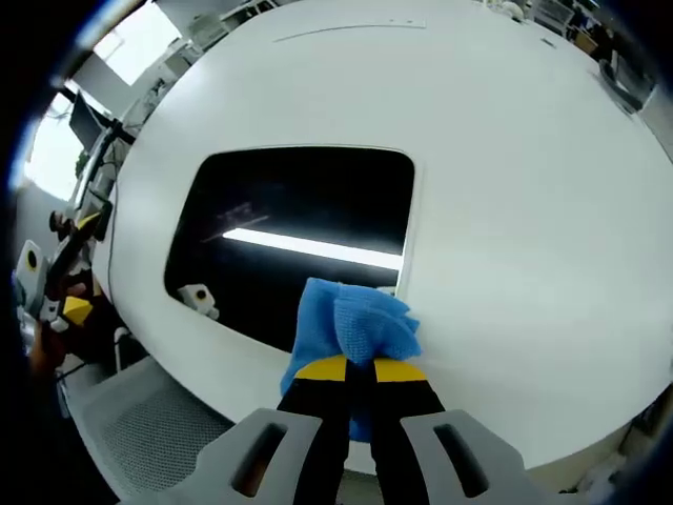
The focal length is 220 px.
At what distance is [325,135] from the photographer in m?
0.17

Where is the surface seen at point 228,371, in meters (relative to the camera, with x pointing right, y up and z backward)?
(-0.101, -0.096, -0.147)

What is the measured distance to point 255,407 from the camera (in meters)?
0.14

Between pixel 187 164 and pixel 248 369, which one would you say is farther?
pixel 187 164

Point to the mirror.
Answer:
[294,221]

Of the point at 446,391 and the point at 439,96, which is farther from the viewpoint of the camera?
the point at 439,96

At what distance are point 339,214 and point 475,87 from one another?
0.708 ft

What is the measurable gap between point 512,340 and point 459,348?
0.140ft

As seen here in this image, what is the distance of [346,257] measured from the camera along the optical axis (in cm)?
14.4

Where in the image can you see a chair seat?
(147, 421)

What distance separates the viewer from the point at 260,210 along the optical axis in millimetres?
165

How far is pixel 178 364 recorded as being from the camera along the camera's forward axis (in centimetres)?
15.9

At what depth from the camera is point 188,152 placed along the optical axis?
0.22 m

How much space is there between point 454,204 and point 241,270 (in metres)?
0.17

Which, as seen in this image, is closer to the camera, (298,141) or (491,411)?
(491,411)

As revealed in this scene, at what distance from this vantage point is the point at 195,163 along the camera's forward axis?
0.21 metres

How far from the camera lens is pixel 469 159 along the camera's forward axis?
0.15m

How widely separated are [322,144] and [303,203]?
2.32 inches

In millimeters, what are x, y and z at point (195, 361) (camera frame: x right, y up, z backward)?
(-147, -99, -155)

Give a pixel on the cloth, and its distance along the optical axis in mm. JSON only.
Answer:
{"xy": [352, 321], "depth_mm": 102}
